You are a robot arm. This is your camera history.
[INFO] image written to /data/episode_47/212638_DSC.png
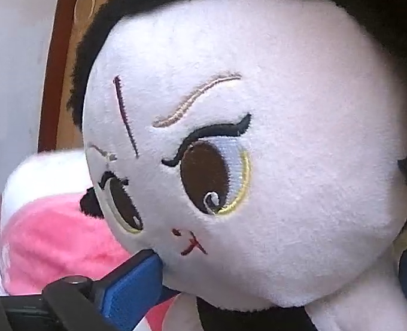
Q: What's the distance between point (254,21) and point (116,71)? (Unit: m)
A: 0.042 meters
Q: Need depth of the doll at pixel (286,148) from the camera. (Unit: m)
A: 0.104 meters
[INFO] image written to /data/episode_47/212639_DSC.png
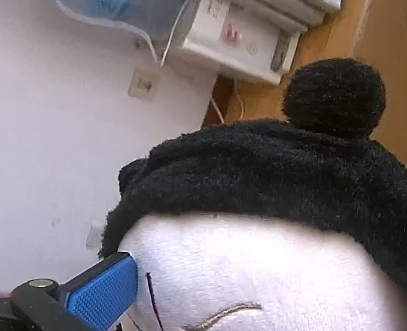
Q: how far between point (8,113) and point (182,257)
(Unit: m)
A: 1.189 meters
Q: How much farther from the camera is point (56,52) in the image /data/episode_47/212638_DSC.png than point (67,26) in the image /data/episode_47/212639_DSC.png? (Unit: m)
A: 0.197 meters
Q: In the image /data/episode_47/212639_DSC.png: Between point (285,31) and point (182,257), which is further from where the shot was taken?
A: point (285,31)
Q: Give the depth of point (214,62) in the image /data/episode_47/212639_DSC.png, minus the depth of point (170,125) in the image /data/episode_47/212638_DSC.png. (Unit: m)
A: 1.069 meters
